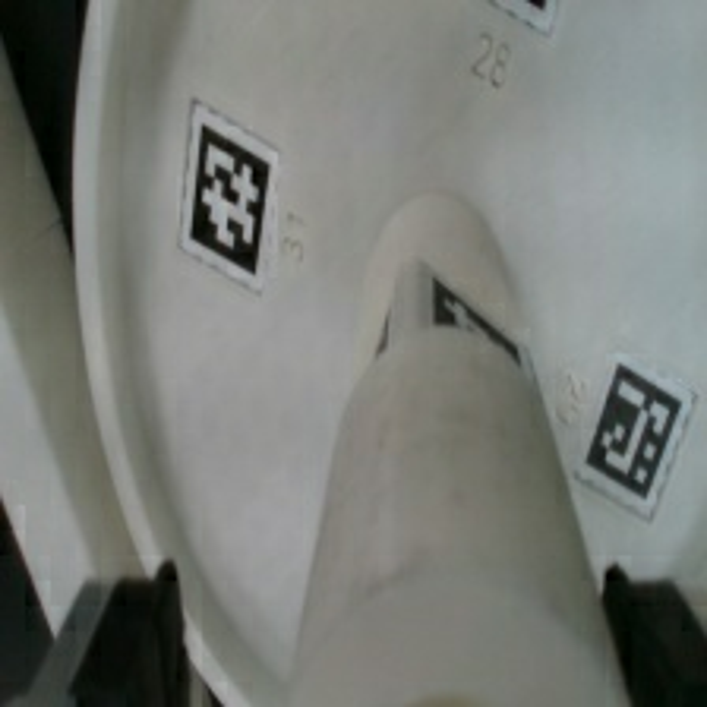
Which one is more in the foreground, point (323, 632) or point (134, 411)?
point (323, 632)
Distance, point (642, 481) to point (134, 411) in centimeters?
15.4
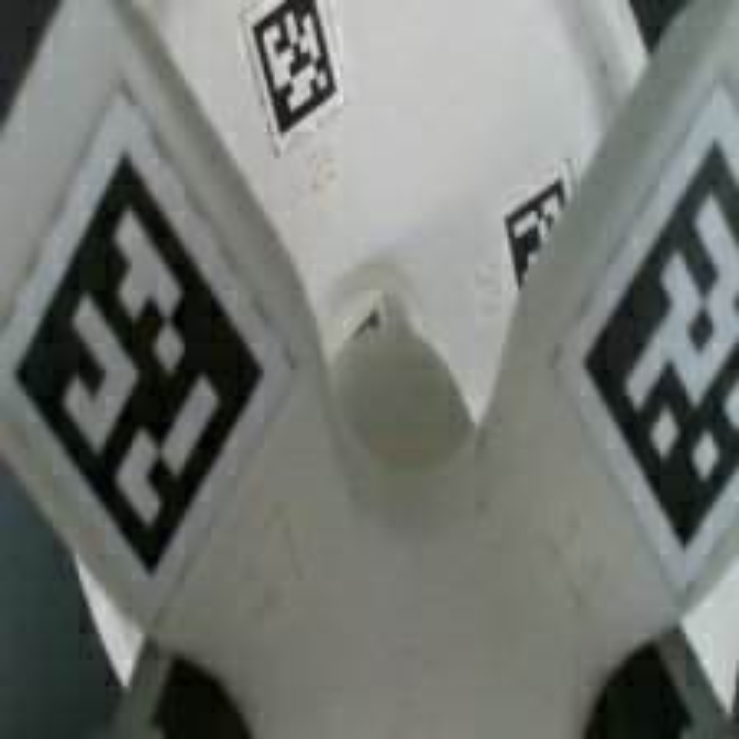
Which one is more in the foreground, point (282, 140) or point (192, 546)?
point (192, 546)
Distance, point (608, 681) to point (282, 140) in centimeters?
13.3
